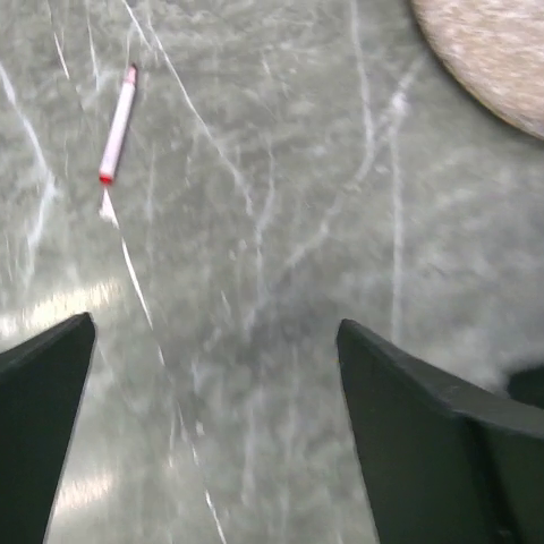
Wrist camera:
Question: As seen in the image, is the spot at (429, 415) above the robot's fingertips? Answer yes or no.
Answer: No

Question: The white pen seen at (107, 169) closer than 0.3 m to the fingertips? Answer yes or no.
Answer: Yes

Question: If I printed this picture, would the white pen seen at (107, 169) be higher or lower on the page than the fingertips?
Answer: Higher

